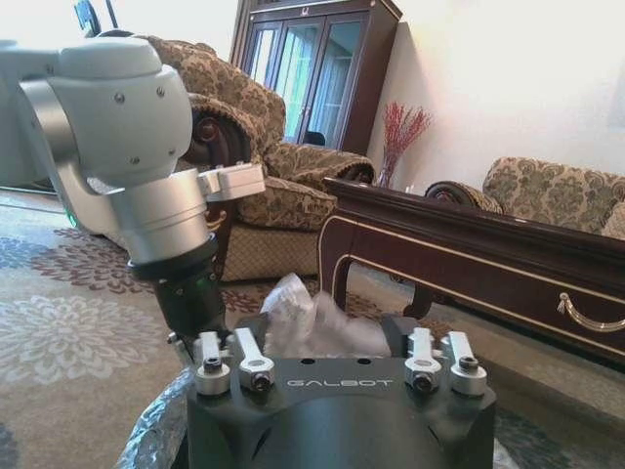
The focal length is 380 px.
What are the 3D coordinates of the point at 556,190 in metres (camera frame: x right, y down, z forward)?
(1.522, -0.289, 2.316)

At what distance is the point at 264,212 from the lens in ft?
4.748

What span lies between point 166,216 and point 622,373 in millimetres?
2067

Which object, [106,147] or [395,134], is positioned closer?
[106,147]

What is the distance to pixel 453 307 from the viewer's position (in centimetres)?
206.4

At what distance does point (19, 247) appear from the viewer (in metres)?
1.406

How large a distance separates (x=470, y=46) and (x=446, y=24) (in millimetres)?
299

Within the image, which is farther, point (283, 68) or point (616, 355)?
point (283, 68)

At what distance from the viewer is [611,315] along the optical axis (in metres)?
0.703

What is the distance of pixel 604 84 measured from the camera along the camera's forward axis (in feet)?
7.971

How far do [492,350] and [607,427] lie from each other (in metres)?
0.466

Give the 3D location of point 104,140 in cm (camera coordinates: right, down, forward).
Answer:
(-12.8, -6.1, 24.0)

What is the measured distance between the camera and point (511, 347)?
1.624 m

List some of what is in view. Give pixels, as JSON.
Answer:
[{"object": "crumpled white wad", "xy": [306, 318]}]

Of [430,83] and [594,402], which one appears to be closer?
[594,402]

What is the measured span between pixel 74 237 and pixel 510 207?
2.460 meters

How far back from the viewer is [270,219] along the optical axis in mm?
1486

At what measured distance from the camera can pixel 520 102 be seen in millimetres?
2728
